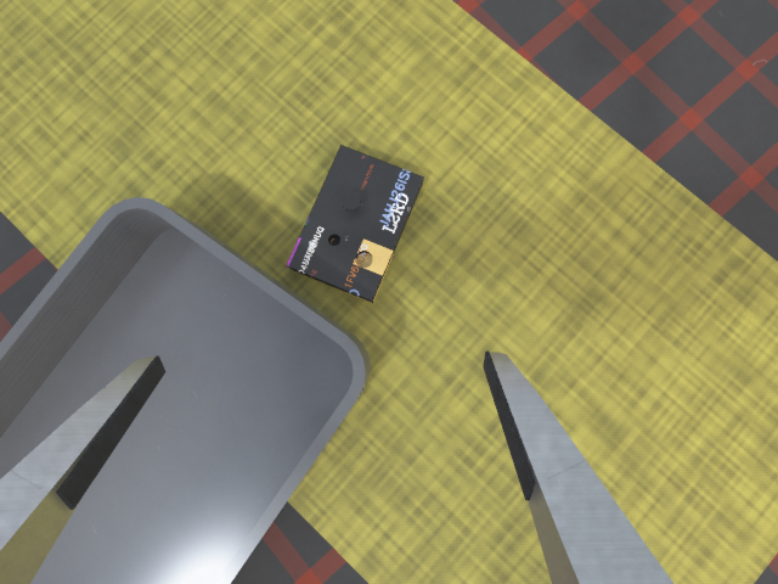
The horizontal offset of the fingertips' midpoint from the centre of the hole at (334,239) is 5.7 cm.
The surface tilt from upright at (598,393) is 90 degrees.
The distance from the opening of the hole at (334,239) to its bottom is 0.9 cm.
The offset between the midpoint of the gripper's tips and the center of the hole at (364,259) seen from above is 4.7 cm.
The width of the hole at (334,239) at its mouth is 0.6 cm.
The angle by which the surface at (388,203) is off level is 0 degrees.
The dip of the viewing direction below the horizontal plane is 83 degrees.
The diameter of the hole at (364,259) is 0.9 cm.
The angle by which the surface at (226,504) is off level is 0 degrees.
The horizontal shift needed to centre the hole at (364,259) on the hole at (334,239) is 1.8 cm.
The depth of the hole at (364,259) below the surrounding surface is 0.5 cm.
